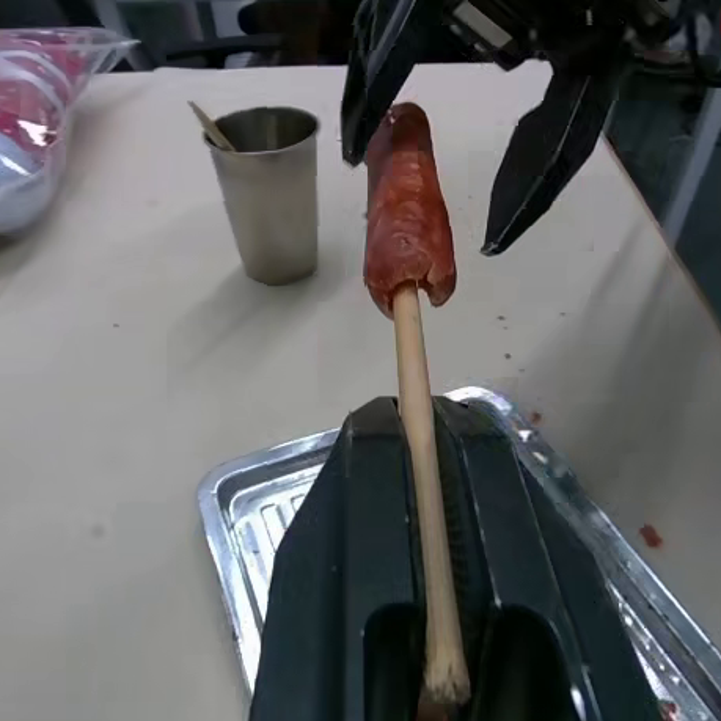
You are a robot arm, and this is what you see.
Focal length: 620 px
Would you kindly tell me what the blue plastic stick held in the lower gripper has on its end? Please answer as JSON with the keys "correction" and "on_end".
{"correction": "The stick is not blue plastic; it is pale wood.", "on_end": "a reddish sausage-like item"}
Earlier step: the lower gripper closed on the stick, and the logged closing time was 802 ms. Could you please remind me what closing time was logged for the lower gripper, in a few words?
802 ms
Can you estimate how long the cup @ 264,193 is? Measure in inches. No need to be exact.
4
At what distance from the camera does the wooden skewer @ 418,457 appear? Measure in inches. No need to be exact.
3
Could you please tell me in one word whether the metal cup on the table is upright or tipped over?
Upright
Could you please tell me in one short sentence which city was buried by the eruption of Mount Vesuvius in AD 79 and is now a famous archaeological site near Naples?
Pompeii was buried by that eruption, as was nearby Herculaneum.
How much is the width of the cup @ 264,193? Measure in inches. No need to be exact.
2
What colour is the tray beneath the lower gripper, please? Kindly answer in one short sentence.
The tray is silver.
